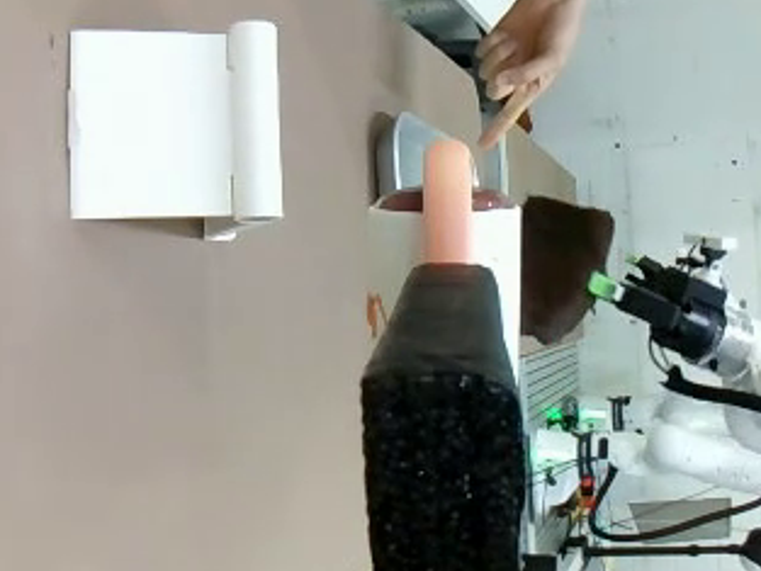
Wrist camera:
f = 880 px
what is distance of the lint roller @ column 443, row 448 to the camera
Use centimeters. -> That's 9.2 cm.
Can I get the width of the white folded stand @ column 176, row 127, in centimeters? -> Somewhere near 11.2 cm.
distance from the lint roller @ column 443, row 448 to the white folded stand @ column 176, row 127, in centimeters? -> About 39.7 cm.
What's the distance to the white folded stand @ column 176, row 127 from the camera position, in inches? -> About 17.8 in from the camera.
